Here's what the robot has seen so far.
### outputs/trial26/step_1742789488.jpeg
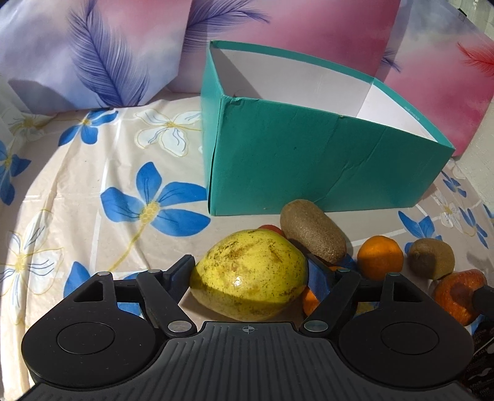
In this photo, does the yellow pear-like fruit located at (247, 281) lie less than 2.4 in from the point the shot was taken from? no
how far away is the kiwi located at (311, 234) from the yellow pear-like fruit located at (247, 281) around 2.9 in
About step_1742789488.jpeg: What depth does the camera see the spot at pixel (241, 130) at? around 5.4 in
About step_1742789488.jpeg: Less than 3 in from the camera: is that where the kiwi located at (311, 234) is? no
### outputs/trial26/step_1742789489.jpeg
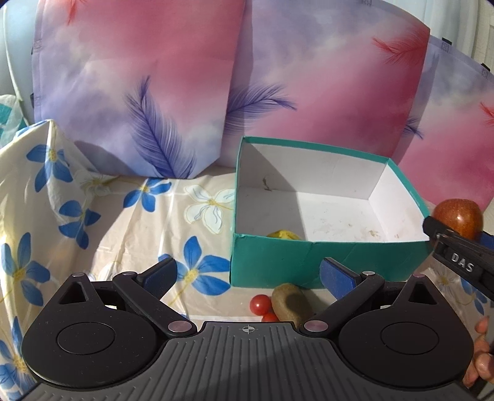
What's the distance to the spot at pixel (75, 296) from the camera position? around 2.8 in
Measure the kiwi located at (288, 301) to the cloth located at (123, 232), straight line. around 10.5 in
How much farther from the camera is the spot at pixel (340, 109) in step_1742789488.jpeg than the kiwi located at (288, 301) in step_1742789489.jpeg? 4.1 in
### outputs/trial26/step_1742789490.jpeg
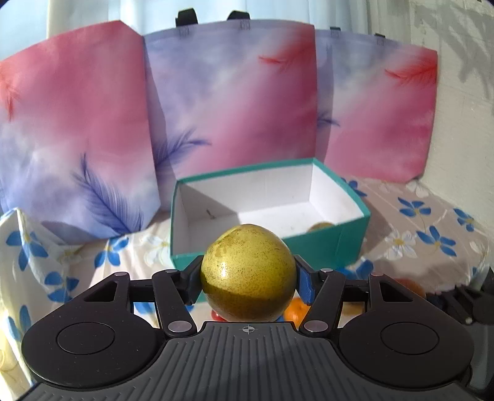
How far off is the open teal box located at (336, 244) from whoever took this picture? around 12.4 in
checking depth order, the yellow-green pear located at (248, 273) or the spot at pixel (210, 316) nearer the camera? the yellow-green pear located at (248, 273)
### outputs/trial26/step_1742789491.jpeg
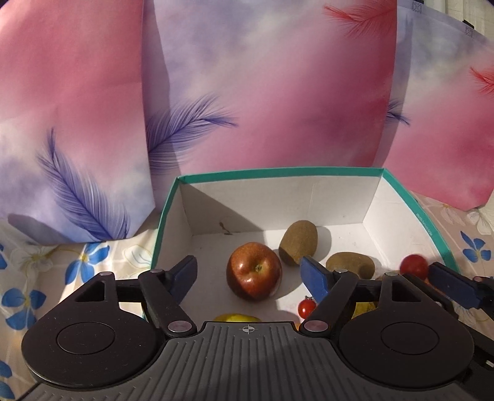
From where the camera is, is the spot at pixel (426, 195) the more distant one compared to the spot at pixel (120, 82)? yes
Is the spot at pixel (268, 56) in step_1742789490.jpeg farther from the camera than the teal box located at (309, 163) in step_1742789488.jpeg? yes
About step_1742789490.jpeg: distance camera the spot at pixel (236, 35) around 14.3 in
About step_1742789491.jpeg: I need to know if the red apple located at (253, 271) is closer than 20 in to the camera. yes
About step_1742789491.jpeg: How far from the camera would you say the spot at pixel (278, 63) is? around 9.9 in
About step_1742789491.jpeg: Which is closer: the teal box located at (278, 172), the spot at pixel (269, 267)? the spot at pixel (269, 267)
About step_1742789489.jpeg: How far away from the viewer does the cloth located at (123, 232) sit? around 13.0 in
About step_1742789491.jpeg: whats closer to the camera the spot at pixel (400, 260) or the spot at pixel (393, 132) the spot at pixel (400, 260)
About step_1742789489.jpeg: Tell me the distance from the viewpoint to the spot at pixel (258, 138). around 14.4 in
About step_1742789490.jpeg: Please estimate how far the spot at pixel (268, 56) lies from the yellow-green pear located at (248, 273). around 17.5 in
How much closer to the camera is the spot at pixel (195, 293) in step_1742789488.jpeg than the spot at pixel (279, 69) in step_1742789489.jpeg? 9.0 in
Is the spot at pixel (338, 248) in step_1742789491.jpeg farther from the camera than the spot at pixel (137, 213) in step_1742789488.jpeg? yes
